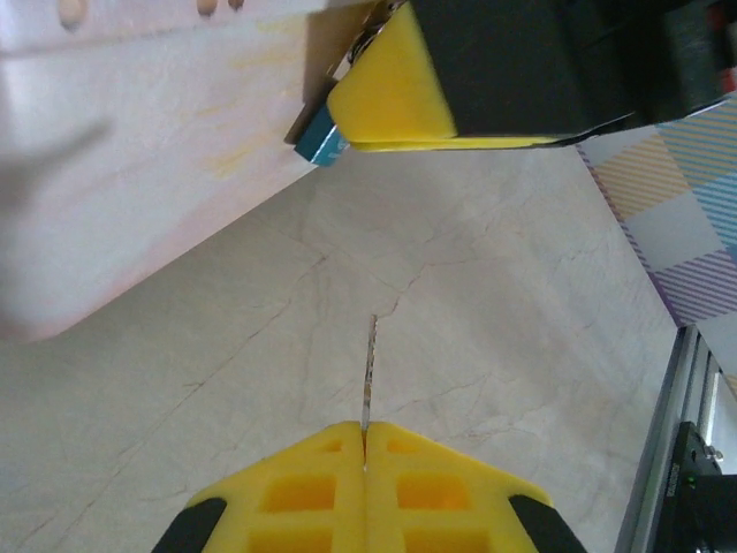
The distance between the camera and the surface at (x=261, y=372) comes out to 20.4 cm.
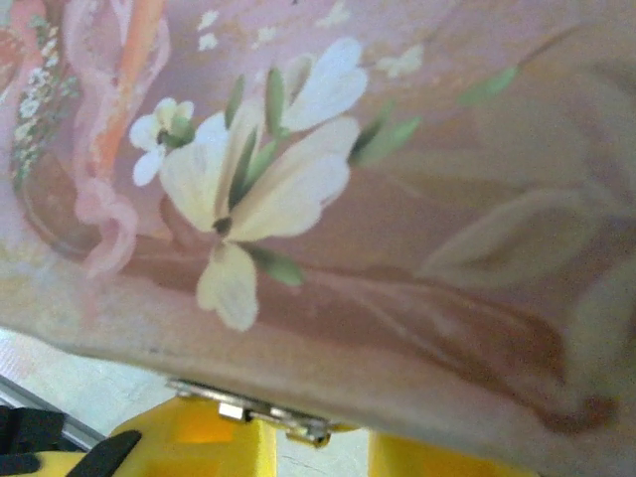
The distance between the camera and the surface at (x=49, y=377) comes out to 43.7 cm.
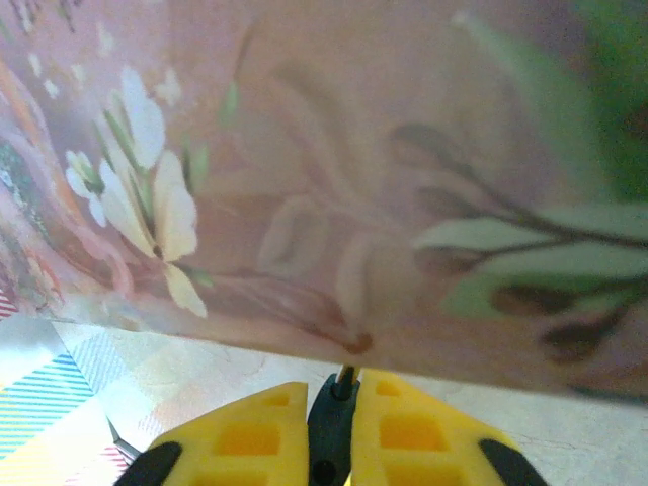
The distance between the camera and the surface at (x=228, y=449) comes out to 6.6 cm.
